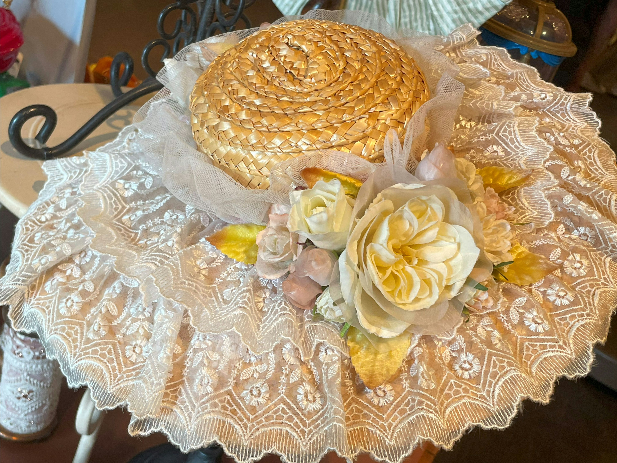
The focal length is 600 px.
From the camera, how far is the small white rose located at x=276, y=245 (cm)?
43.0
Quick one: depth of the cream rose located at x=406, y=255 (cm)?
40.2
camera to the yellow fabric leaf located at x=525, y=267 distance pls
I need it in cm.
44.7
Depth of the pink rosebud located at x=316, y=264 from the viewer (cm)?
40.6
